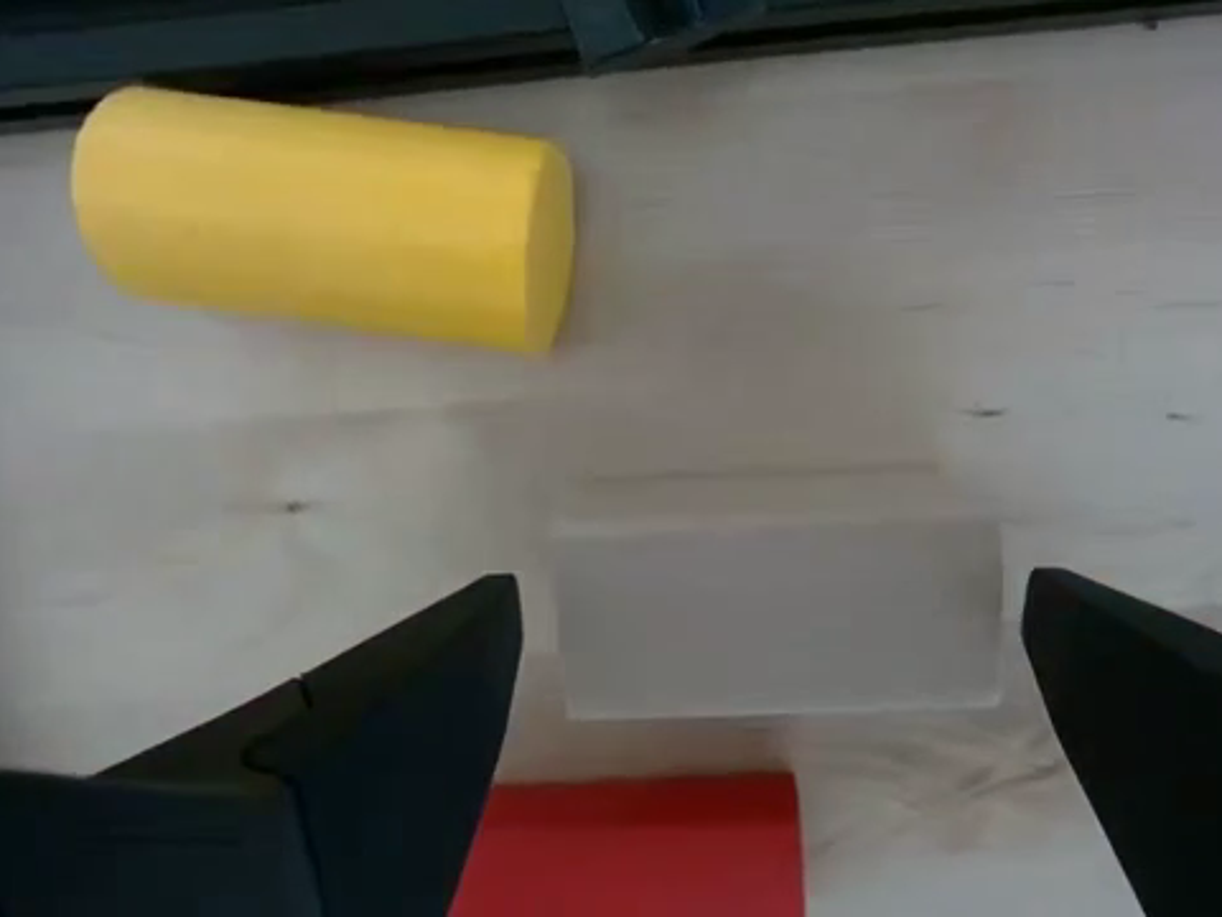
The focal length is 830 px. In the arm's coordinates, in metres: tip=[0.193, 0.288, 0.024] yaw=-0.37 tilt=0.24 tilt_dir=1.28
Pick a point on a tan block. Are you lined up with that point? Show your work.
Tan block: pixel (777, 612)
Where the gripper would land: (766, 591)
Error right in the image ≈ 0.001 m
Error up in the image ≈ -0.004 m
Image right, in the arm's axes = (cos(yaw), sin(yaw)) = (cos(-0.37), sin(-0.37)) = (0.932, -0.362)
Image up, in the arm's axes = (-sin(yaw), cos(yaw)) = (0.362, 0.932)
Move = error right * image right + error up * image up = 0.001 * (0.932, -0.362) + (-0.004) * (0.362, 0.932) = (-0.001, -0.004) m
Target = tip + move = (0.193, 0.288) + (-0.001, -0.004) = (0.192, 0.284) m
Distance to move = sqrt((-0.001)^2 + (-0.004)^2) = 0.004 m
Lined up (within 0.02 m)? 0.004 < 0.02, so yes
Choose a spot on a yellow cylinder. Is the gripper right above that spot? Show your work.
Yellow cylinder: pixel (327, 217)
Where the gripper would land: (766, 591)
Error right in the image ≈ -0.059 m
Error up in the image ≈ 0.052 m
Image right, in the arm's axes = (cos(yaw), sin(yaw)) = (cos(-0.37), sin(-0.37)) = (0.932, -0.362)
Image up, in the arm's axes = (-sin(yaw), cos(yaw)) = (0.362, 0.932)
Move = error right * image right + error up * image up = -0.059 * (0.932, -0.362) + 0.052 * (0.362, 0.932) = (-0.036, 0.070) m
Target = tip + move = (0.193, 0.288) + (-0.036, 0.070) = (0.157, 0.358) m
Distance to move = sqrt((-0.036)^2 + 0.070^2) = 0.079 m
Lined up (within 0.02 m)? 0.079 >= 0.02, so no
